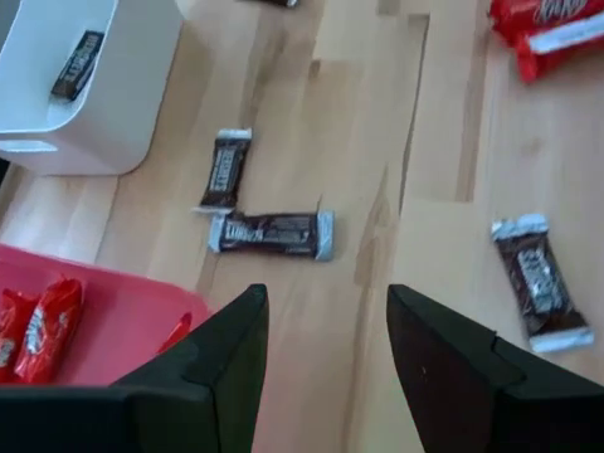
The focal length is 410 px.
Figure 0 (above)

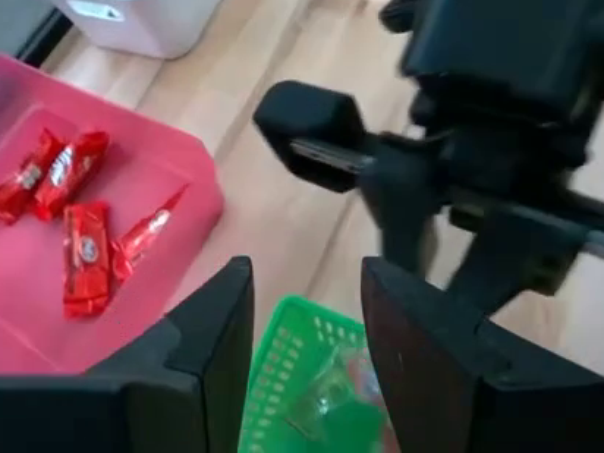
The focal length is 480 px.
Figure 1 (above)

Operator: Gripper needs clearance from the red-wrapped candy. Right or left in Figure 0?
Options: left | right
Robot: right
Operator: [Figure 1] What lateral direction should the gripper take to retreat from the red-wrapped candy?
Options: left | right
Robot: right
